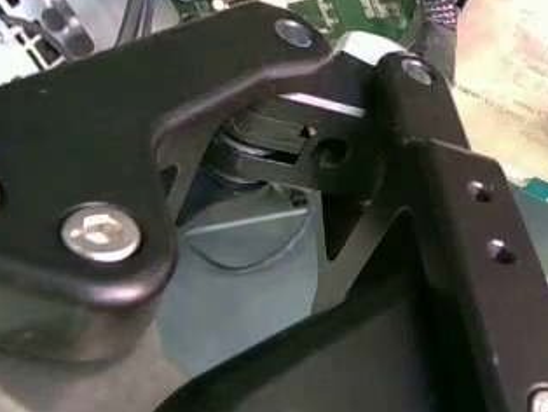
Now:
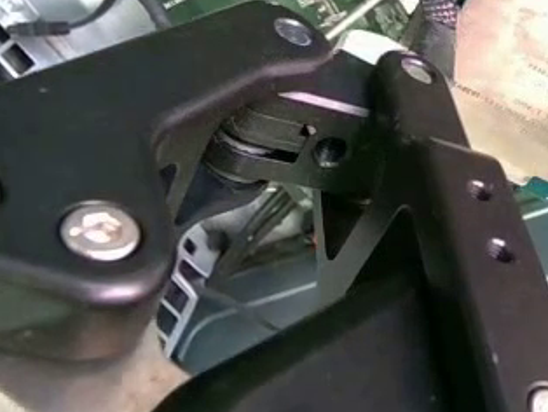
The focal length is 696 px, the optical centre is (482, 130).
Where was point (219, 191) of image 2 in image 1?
on the gripper
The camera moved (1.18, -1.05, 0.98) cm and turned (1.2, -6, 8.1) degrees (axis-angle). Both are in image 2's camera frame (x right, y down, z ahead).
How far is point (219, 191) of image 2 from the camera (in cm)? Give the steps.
In image 1: it moves with the camera, so can't triangulate
Estimated depth ≈ 10.4 cm
